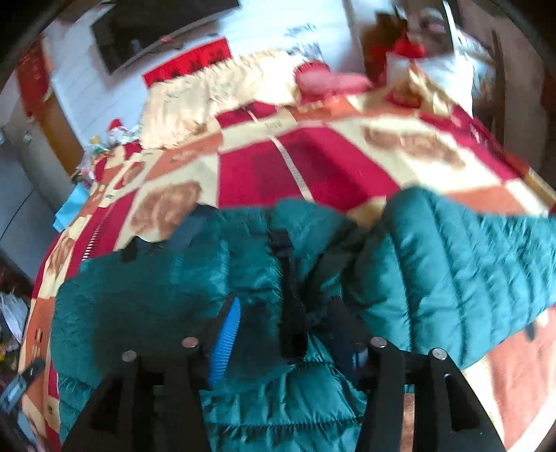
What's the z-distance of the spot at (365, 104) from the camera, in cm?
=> Approximately 56.8 centimetres.
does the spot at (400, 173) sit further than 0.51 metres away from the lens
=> No.
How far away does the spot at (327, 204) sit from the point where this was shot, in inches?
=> 10.7 inches.
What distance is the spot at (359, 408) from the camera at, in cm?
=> 10.6 centimetres.
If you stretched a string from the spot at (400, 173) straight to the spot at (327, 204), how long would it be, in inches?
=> I get 5.2 inches.
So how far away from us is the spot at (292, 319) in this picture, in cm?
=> The spot at (292, 319) sits about 13.9 centimetres away.
